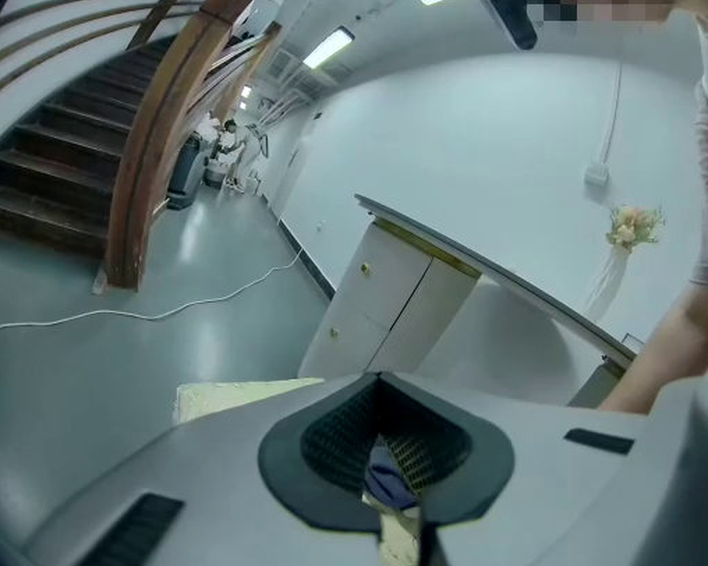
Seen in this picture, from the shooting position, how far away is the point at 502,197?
772 mm

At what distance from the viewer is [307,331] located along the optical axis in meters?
1.158

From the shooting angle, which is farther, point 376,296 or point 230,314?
point 230,314

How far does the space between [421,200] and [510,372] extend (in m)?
0.978

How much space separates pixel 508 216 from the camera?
748 millimetres

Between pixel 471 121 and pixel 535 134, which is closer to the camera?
pixel 535 134

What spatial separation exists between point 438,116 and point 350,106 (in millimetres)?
1514

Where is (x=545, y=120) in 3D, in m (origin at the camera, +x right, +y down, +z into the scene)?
(0.899, -0.780, 0.599)

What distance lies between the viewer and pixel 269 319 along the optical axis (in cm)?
108.7

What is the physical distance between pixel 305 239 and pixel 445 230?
4.937ft

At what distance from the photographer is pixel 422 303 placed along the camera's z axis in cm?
51.4

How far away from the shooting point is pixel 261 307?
1144 mm

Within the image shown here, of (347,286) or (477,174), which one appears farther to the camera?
(477,174)

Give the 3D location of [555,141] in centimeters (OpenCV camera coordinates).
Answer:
(88.7, -63.4, 57.5)

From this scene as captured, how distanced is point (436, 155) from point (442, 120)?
293mm

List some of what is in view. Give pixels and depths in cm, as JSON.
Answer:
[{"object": "seat", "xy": [232, 399], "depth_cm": 25.6}]

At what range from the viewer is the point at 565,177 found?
21.93 inches

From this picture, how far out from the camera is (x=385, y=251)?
53.5 cm
